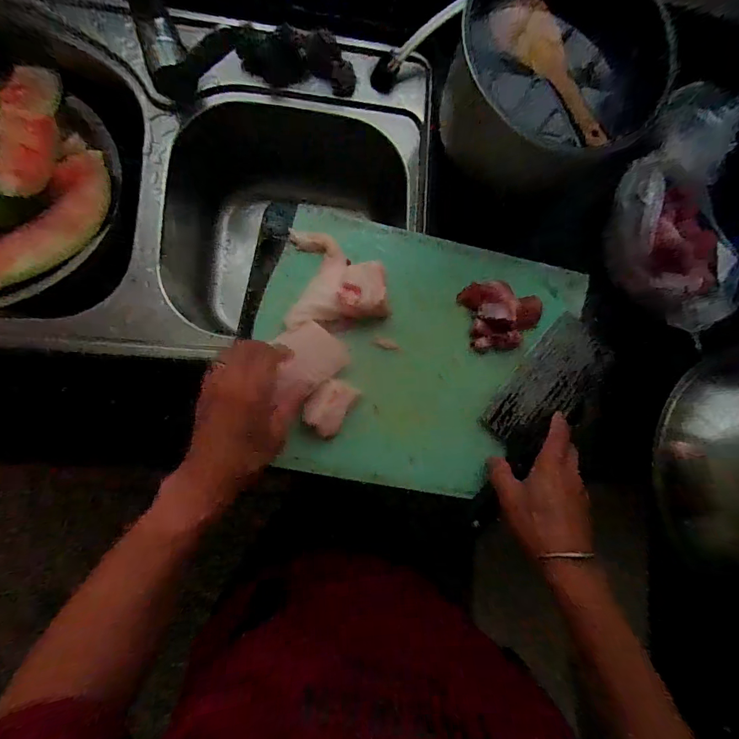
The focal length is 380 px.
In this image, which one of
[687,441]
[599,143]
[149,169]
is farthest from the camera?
[687,441]

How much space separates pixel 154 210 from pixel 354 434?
364mm

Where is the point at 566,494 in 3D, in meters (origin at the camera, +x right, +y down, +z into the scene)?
(0.189, 0.120, 0.362)

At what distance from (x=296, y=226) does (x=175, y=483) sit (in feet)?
0.971

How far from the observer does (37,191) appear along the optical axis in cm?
47.8

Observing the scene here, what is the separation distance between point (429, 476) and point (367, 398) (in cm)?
11.5

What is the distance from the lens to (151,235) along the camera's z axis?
0.457 m

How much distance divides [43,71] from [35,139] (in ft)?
0.384

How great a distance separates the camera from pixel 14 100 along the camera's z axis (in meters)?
0.478

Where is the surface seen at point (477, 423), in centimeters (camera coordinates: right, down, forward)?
(12.7, 6.4, 44.3)

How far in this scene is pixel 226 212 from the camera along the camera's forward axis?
0.615m

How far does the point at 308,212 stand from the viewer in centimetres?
43.7

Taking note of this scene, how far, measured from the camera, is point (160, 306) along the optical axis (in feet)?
1.483

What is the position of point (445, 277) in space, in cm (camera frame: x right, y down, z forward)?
(9.1, -11.1, 45.2)

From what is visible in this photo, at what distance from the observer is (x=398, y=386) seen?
441 mm

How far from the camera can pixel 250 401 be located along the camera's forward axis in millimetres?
320

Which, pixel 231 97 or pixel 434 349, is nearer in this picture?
pixel 434 349

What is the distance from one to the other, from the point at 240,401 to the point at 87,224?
14.67 inches

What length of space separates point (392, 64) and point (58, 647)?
65.6 cm

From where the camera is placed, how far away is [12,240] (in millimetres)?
475

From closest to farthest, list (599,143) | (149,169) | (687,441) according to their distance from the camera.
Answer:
1. (599,143)
2. (149,169)
3. (687,441)

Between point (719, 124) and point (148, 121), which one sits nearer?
point (719, 124)

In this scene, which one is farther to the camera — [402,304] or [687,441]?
[687,441]
